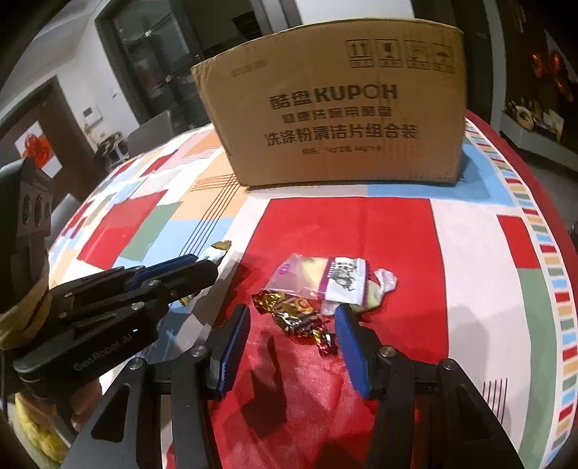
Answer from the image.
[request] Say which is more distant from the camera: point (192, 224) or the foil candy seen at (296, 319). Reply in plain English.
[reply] That would be point (192, 224).
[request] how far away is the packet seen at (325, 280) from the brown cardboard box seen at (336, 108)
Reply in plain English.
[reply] It's about 13.1 cm.
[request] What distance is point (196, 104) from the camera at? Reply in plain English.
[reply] Estimated at 132.8 cm.
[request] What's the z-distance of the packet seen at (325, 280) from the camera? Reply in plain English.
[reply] That's 13.1 cm.
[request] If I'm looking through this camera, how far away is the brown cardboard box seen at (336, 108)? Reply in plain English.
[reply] The depth is 14.8 cm.
